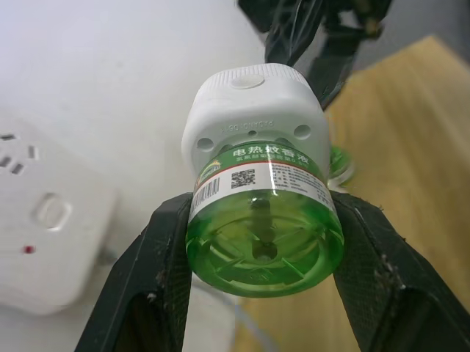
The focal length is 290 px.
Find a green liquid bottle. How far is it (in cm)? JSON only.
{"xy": [265, 235], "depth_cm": 7.1}
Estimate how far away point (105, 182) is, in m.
0.201
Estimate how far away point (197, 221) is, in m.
0.072
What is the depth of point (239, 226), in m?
0.069
